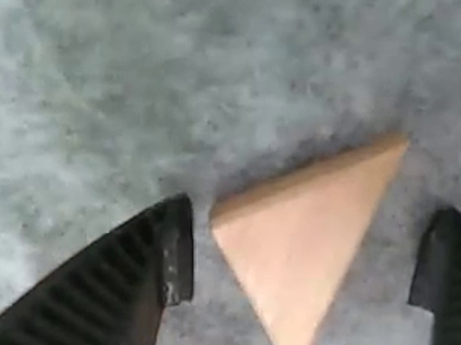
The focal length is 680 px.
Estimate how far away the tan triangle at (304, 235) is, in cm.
12.3
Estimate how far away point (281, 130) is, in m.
0.117
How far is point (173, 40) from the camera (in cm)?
11.3
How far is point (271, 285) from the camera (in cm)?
12.5
